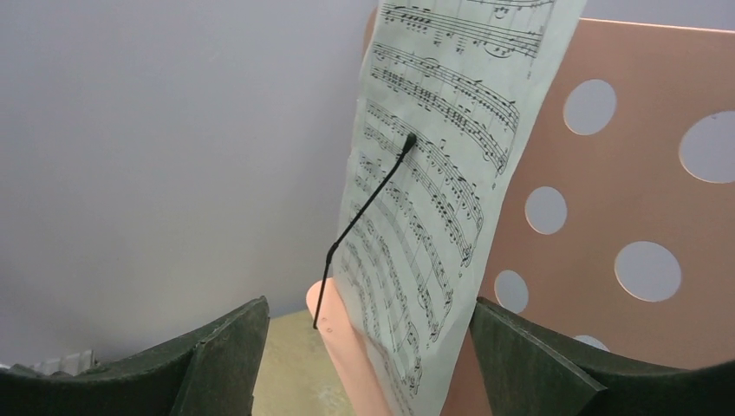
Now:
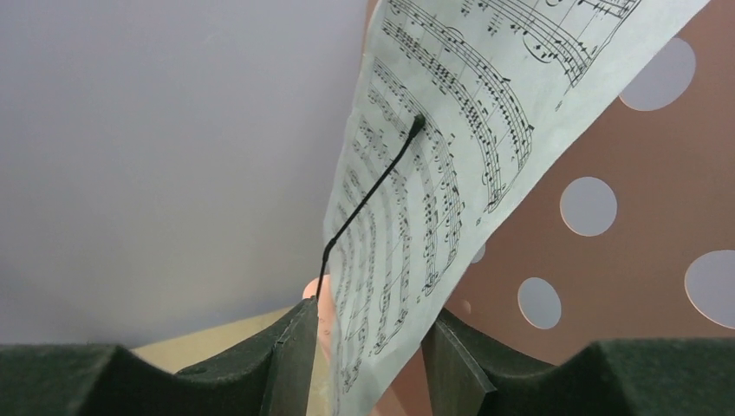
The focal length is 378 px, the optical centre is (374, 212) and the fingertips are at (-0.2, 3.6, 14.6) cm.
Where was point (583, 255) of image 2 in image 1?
[544, 250]
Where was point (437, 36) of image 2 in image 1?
[417, 68]
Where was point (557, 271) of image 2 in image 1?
[526, 265]
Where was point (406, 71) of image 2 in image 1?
[395, 103]
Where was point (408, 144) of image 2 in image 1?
[402, 160]
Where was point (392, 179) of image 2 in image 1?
[393, 198]
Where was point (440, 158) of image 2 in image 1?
[437, 162]
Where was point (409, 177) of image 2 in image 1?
[410, 189]
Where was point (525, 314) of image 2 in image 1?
[500, 301]
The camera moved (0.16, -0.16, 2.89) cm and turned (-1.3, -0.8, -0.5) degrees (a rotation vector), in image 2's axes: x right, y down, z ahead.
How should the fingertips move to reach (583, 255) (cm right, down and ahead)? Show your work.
Match in image 1: (544, 250)
Lens distortion: small
Without the rotation = (544, 250) rotated by (1.3, 0.8, 0.5) degrees = (550, 243)
Shift in x = 550 - 583 = -33 px
Pixels from centre = 550 - 374 = 176 px
Depth = (focal length * move right - pixels from centre * move ahead) / shift = (378 * 0.16 - 176 * 2.89) / (-33) = (60.48 - 508.64) / (-33) = -448.16 / (-33) = 13.6 cm
Right of the camera = (x - centre x) * depth / focal length = (583 - 374) * 13.6 / 378 = 7.5 cm
Down from the camera = (y - centre y) * depth / focal length = (255 - 212) * 13.6 / 378 = 1.5 cm
From the fingertips = (right, down, depth) - fingertips = (7.5, 1.5, 13.6) - (-0.2, 3.6, 14.6) = (7.7, -2.1, -1.0) cm
Would closing now pinch that exact spot? no
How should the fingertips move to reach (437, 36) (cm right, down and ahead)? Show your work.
Match in image 1: (417, 68)
Lens distortion: small
Without the rotation = (417, 68) rotated by (1.3, 0.8, 0.5) degrees = (424, 58)
Shift in y = 58 - 36 = 22 px
Pixels from centre = 58 - 212 = -154 px
Depth = (focal length * move down - pixels from centre * move ahead) / shift = (378 * (-0.16) - (-154) * 2.89) / 22 = (-60.48 - (-445.06)) / 22 = 384.58 / 22 = 17.5 cm
Right of the camera = (x - centre x) * depth / focal length = (437 - 374) * 17.5 / 378 = 2.9 cm
Down from the camera = (y - centre y) * depth / focal length = (36 - 212) * 17.5 / 378 = -8.1 cm
From the fingertips = (right, down, depth) - fingertips = (2.9, -8.1, 17.5) - (-0.2, 3.6, 14.6) = (3.1, -11.7, 2.9) cm
Would closing now pinch that exact spot? no
